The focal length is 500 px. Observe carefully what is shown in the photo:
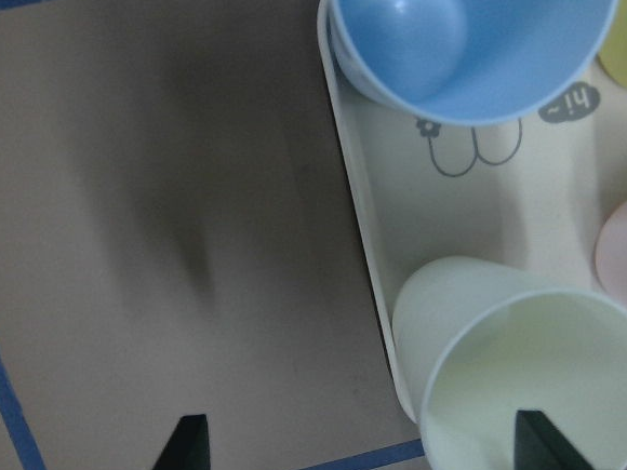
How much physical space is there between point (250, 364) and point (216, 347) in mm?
17

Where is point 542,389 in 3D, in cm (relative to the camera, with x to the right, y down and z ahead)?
(9.1, 6.1, 19.6)

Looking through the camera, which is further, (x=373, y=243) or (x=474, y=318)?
(x=373, y=243)

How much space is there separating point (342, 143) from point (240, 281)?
0.074 m

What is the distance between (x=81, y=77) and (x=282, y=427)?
0.574ft

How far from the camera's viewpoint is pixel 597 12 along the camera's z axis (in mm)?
130

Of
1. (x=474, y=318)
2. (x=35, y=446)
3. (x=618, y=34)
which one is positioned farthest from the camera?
(x=35, y=446)

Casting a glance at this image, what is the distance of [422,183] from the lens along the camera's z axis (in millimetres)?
219

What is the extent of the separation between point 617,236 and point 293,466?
0.181 metres

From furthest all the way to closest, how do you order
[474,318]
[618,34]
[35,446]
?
[35,446], [618,34], [474,318]

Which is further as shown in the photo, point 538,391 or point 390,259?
point 390,259

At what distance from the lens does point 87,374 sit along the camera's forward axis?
0.222 metres

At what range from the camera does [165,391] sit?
0.227m

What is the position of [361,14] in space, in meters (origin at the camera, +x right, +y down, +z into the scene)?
(0.019, -0.087, 0.199)

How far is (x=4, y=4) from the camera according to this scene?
19.2 centimetres

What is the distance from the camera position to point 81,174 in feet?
0.678

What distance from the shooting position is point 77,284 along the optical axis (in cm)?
21.5

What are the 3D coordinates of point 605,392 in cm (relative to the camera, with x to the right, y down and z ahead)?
(10.1, 5.5, 17.1)

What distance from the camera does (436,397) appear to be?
213mm

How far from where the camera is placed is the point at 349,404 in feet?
0.775

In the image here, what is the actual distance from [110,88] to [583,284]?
22.6cm

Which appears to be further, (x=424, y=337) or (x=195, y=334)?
(x=195, y=334)

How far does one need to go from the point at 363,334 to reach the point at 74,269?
0.130 meters
